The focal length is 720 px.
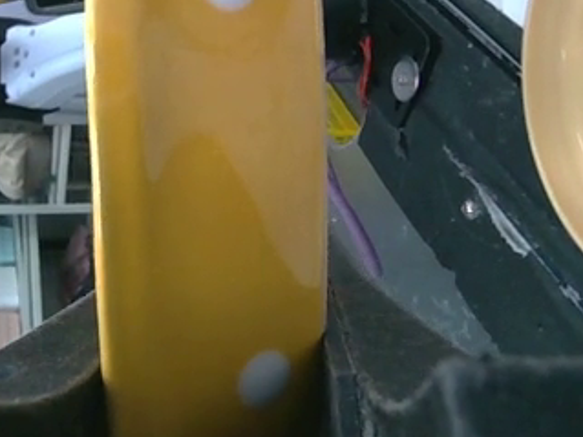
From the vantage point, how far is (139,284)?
7.5cm

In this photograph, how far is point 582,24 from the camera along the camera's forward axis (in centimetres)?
31.2

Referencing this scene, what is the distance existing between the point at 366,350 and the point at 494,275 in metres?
0.337

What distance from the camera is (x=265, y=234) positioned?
0.273 feet

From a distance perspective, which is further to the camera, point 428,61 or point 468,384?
point 428,61

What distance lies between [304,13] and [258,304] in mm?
35

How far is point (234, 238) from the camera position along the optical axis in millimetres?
80

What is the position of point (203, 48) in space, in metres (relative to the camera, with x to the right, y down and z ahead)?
(-0.009, -0.018, 0.075)

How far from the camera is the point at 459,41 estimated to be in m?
0.420

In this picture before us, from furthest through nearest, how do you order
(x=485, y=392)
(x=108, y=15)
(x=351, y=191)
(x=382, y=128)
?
(x=351, y=191) → (x=382, y=128) → (x=108, y=15) → (x=485, y=392)

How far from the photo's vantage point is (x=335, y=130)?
0.567 m

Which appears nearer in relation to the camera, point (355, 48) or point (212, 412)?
point (212, 412)

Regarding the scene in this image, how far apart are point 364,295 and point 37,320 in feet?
8.473

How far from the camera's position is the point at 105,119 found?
0.229ft

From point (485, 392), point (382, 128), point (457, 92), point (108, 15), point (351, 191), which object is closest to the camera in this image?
point (485, 392)

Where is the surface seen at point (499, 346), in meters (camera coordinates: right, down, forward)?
(0.114, 0.069, 0.401)

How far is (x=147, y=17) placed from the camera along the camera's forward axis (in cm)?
7.2

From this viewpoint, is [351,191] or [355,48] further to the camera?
[351,191]

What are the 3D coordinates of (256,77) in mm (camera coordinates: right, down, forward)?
(-4, -16, 79)

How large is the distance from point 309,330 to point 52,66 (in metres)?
0.496

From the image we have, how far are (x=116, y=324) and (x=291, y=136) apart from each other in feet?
0.093

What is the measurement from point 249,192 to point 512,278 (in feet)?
1.093

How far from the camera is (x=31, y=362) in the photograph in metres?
0.078
